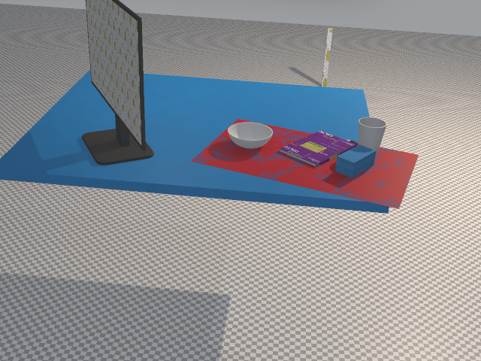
Point <96, 145> has a depth from the camera of 183 centimeters.
From the viewpoint of this photo, point <83, 89> is 226 centimeters away.
The distance between the lens and the block near <355, 161> is 173 centimeters.
Between the cup near <371, 132> and point <411, 187>, the one that lies farther from the camera is point <411, 187>.
The camera is separated from the bowl near <249, 134> by 194 centimeters.
The distance between the lens and the book near <317, 148> is 188 centimeters.
Of point <141, 133> and point <237, 251>, the shallower in depth is point <141, 133>.
